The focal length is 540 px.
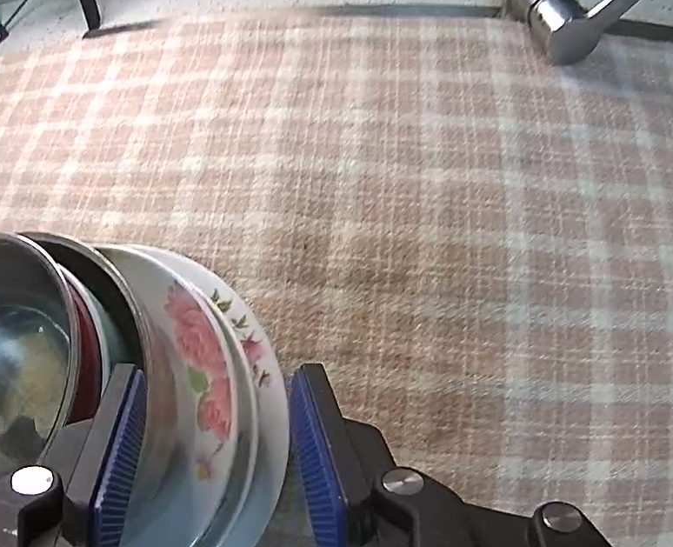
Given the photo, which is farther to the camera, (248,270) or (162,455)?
(248,270)

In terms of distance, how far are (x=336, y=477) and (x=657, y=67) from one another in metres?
0.379

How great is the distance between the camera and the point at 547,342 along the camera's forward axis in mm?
261

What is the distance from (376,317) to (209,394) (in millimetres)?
98

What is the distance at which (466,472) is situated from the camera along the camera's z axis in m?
0.239

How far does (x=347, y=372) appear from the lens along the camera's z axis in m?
0.264

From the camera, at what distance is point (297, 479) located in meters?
0.246

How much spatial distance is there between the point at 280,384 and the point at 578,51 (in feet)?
0.918

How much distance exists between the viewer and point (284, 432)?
0.752 feet

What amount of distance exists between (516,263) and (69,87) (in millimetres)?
350

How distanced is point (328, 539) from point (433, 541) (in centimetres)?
1.8

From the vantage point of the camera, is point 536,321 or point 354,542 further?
point 536,321

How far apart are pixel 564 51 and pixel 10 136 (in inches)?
16.26

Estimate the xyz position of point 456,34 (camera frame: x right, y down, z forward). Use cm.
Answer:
(9.0, -16.2, 34.1)

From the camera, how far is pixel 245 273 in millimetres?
287

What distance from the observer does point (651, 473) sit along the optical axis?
8.92 inches

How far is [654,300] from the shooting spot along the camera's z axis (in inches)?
10.23

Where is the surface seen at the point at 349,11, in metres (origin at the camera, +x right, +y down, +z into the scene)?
(0.019, -0.217, 0.413)

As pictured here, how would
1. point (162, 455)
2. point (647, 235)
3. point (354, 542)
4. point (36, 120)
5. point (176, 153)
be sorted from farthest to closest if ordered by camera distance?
point (36, 120) > point (176, 153) > point (647, 235) > point (162, 455) > point (354, 542)

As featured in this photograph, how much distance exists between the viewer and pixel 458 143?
0.308m

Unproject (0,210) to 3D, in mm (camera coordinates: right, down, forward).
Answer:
(-235, -43, 323)

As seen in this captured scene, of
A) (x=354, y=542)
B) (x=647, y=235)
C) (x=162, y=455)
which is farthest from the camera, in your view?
(x=647, y=235)

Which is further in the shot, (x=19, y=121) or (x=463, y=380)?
(x=19, y=121)
